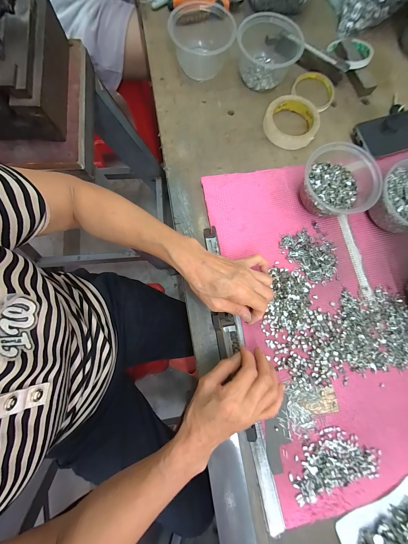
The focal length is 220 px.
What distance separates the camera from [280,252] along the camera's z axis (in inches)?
14.42

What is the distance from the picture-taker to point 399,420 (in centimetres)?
32.9

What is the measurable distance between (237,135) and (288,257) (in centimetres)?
25.4

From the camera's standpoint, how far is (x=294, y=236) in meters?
0.369

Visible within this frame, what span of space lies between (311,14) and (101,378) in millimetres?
902

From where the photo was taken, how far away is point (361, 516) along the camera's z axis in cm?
30.8

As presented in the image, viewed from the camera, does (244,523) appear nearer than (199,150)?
Yes

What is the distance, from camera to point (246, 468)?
31.5 centimetres

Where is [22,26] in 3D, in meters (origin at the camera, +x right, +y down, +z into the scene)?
(-0.301, -0.407, 0.366)

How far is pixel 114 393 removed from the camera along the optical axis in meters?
0.475

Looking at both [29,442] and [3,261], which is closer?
[3,261]

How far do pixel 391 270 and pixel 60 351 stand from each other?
0.511m

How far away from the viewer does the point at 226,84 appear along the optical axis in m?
0.433

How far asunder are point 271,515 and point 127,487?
0.647 ft

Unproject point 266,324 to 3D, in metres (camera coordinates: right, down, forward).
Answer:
(0.097, 0.081, 0.343)

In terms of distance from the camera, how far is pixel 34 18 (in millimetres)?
383

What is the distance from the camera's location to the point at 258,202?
38.1 cm

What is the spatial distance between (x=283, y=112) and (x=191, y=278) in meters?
0.389

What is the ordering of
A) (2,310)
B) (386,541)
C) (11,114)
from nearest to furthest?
(2,310)
(386,541)
(11,114)

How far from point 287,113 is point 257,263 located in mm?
324

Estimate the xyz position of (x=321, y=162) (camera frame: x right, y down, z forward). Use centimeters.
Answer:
(19.4, -18.0, 36.3)

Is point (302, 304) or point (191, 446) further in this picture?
point (302, 304)

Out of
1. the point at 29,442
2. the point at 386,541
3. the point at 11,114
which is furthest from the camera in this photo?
the point at 11,114
